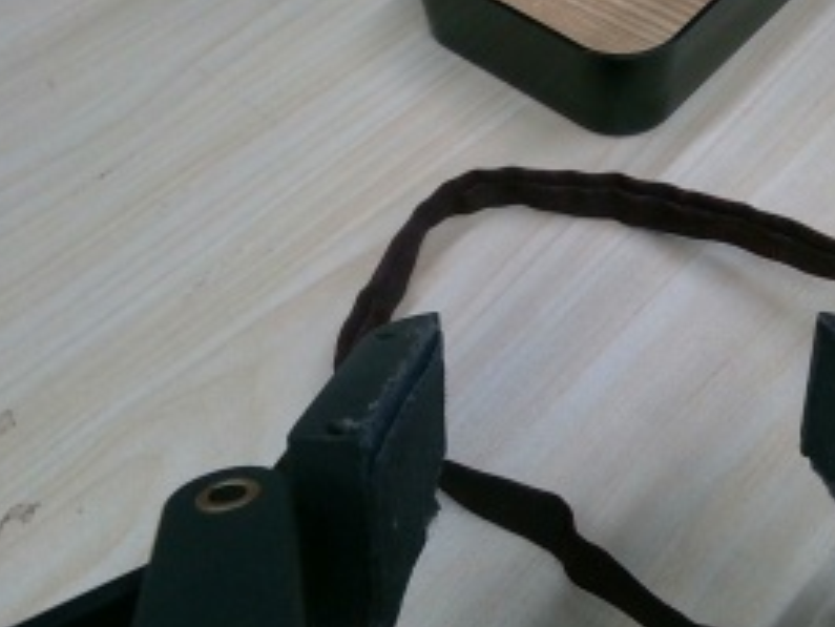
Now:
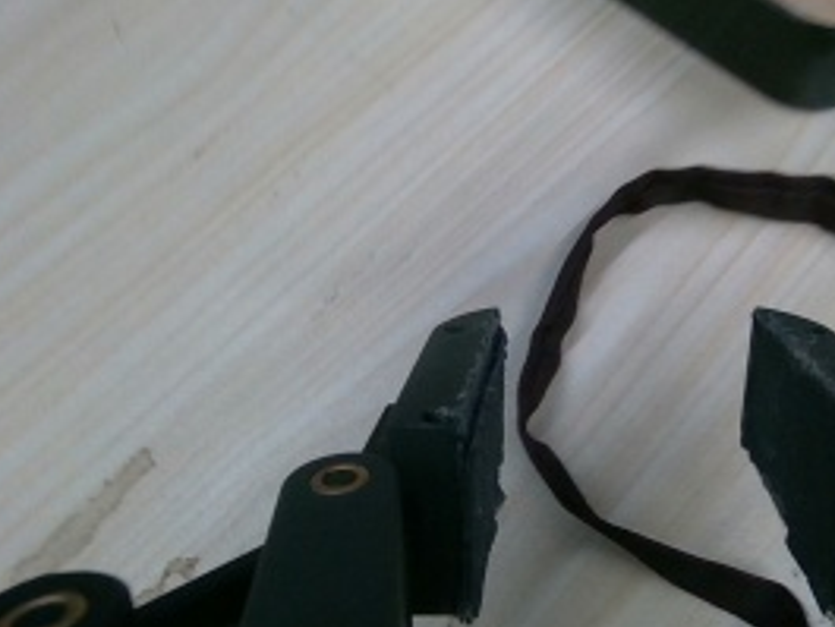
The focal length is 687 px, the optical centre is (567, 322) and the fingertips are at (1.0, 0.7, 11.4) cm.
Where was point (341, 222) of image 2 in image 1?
[218, 224]
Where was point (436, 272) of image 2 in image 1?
[293, 262]
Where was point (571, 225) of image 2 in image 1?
[411, 222]
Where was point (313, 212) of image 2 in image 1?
[195, 218]
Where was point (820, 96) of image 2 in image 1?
[627, 124]
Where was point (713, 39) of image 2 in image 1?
[542, 85]
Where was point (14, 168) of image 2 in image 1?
out of view
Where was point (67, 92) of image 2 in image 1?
out of view
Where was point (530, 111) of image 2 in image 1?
[388, 140]
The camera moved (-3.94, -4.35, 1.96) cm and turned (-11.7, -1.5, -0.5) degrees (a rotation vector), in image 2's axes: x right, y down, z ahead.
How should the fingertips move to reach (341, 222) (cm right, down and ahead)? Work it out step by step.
Match in image 1: (218, 224)
Lens distortion: small
With the camera's turn undone = (218, 224) rotated by (11.7, 1.5, 0.5) degrees = (224, 74)
Parallax in y = 74 − 222 = -148 px
Pixels from centre = 74 − 322 = -248 px
Depth = (focal length × move down − pixels from centre × move ahead) ÷ parallax = (687 × (-4.35) − (-248) × 1.96) ÷ (-148) = (-2988.45 − (-486.08)) ÷ (-148) = -2502.37 ÷ (-148) = 16.9 cm
Right of the camera = (x − centre x) × depth ÷ focal length = (341 − 567) × 16.9 ÷ 687 = -5.6 cm
Down from the camera = (y − centre y) × depth ÷ focal length = (222 − 322) × 16.9 ÷ 687 = -2.5 cm
Offset = (right, down, depth) − fingertips = (-5.6, -2.5, 16.9) − (1.0, 0.7, 11.4) = (-6.6, -3.2, 5.5) cm
Between the fingers? no
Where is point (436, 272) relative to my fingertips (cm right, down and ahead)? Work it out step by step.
Match in image 1: (293, 262)
Lens distortion: small
With the camera's turn undone = (293, 262) rotated by (11.7, 1.5, 0.5) degrees = (304, 115)
Parallax in y = 115 − 272 = -157 px
Pixels from centre = 115 − 322 = -207 px
Depth = (focal length × move down − pixels from centre × move ahead) ÷ parallax = (687 × (-4.35) − (-207) × 1.96) ÷ (-157) = (-2988.45 − (-405.72)) ÷ (-157) = -2582.73 ÷ (-157) = 16.5 cm
Right of the camera = (x − centre x) × depth ÷ focal length = (436 − 567) × 16.5 ÷ 687 = -3.1 cm
Down from the camera = (y − centre y) × depth ÷ focal length = (272 − 322) × 16.5 ÷ 687 = -1.2 cm
Offset = (right, down, depth) − fingertips = (-3.1, -1.2, 16.5) − (1.0, 0.7, 11.4) = (-4.1, -1.9, 5.1) cm
Between the fingers? no
